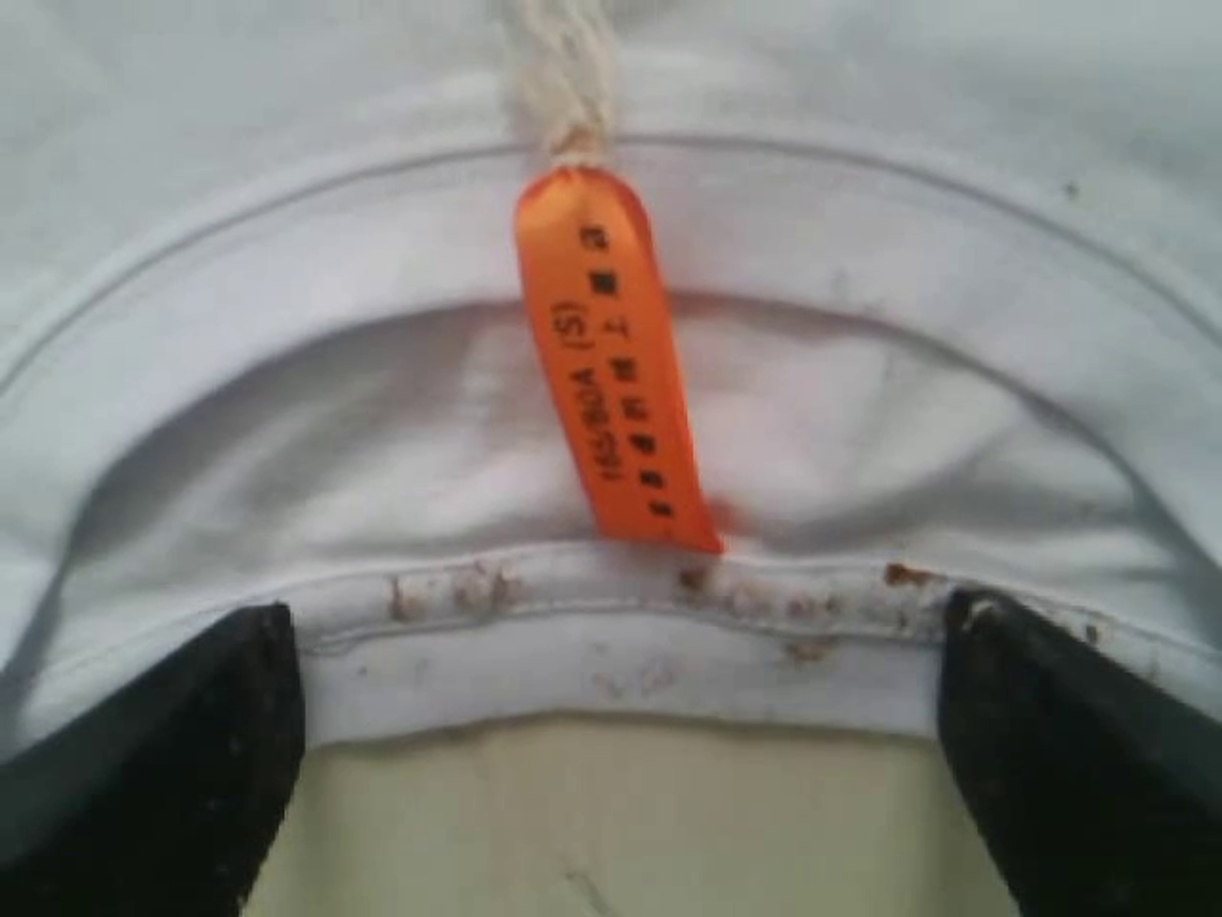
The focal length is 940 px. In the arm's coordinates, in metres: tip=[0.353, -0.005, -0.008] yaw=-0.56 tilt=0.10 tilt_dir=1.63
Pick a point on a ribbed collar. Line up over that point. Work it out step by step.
Ribbed collar: pixel (631, 660)
Spot straight below the gripper: (621, 647)
Gap right in the image ≈ 0.002 m
Gap up in the image ≈ -0.003 m
Image right, in the arm's axes = (cos(yaw), sin(yaw)) = (cos(-0.56), sin(-0.56)) = (0.847, -0.531)
Image up, in the arm's axes = (-sin(yaw), cos(yaw)) = (0.531, 0.847)
Move = gap right × image right + gap up × image up = 0.002 × (0.847, -0.531) + (-0.003) × (0.531, 0.847) = (0.000, -0.004) m
Goal = tip + move = (0.353, -0.005) + (0.000, -0.004) = (0.353, -0.009) m
Length of the move = √(0.000² + (-0.004)²) = 0.004 m
Lined up before the move (within 0.02 m)? 0.004 < 0.02, so yes
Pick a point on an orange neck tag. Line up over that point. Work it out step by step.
Orange neck tag: pixel (611, 365)
Spot straight below the gripper: (621, 647)
Gap right in the image ≈ -0.001 m
Gap up in the image ≈ 0.041 m
Image right, in the arm's axes = (cos(yaw), sin(yaw)) = (cos(-0.56), sin(-0.56)) = (0.847, -0.531)
Image up, in the arm's axes = (-sin(yaw), cos(yaw)) = (0.531, 0.847)
Move = gap right × image right + gap up × image up = -0.001 × (0.847, -0.531) + 0.041 × (0.531, 0.847) = (0.021, 0.035) m
Goal = tip + move = (0.353, -0.005) + (0.021, 0.035) = (0.374, 0.030) m
Length of the move = √(0.021² + 0.035²) = 0.041 m
Lined up before the move (within 0.02 m)? 0.041 ≥ 0.02, so no
